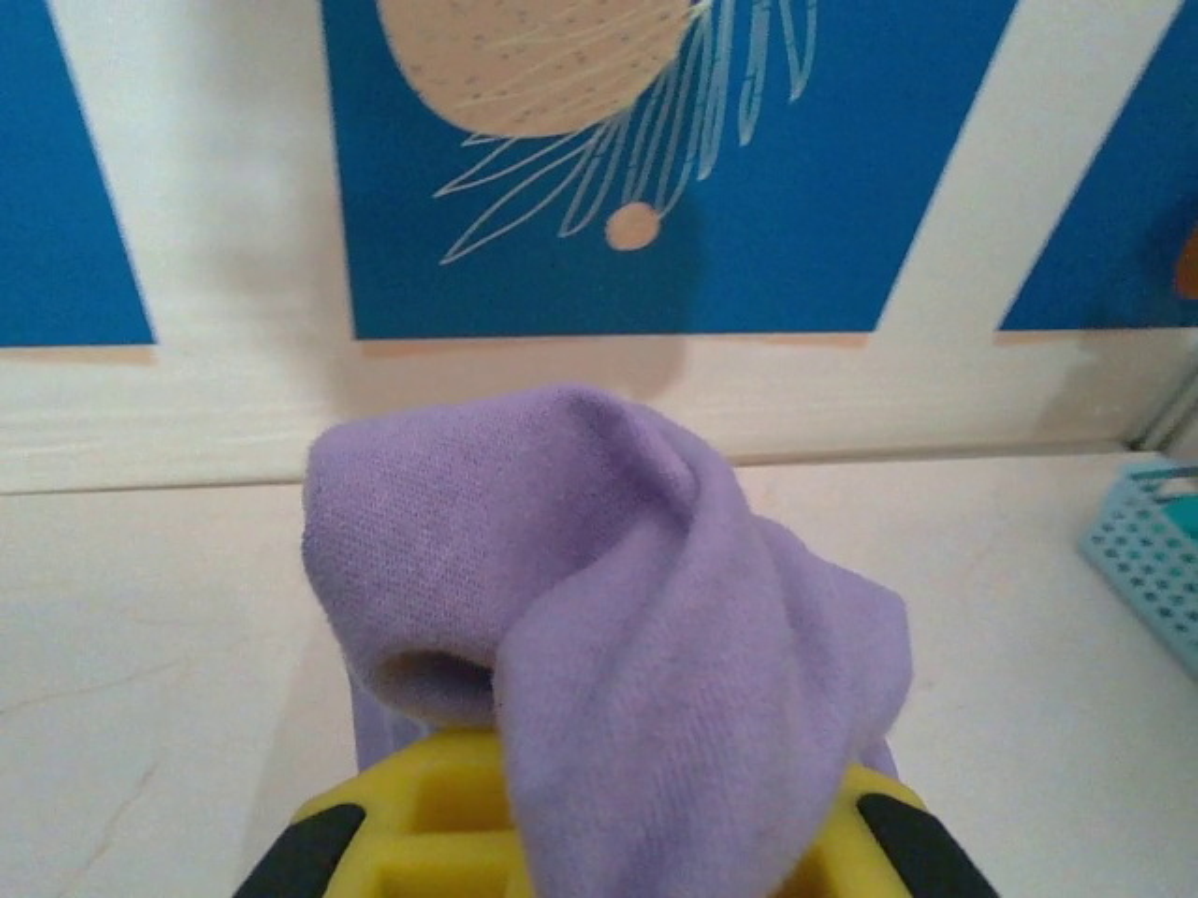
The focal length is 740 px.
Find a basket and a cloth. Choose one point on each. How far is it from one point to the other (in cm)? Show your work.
Basket: pixel (1142, 543), depth ≈ 57.0 cm
Cloth: pixel (543, 565), depth ≈ 7.6 cm
Offset across the image ≈ 43.5 cm
Depth offset = 57.0 − 7.6 = 49.4 cm
Total distance = √(offset across the image² + depth offset²) = √(43.5² + 49.4²) = 65.8 cm
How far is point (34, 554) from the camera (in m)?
0.494
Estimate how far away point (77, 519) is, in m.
0.519
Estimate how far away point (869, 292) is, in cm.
58.3
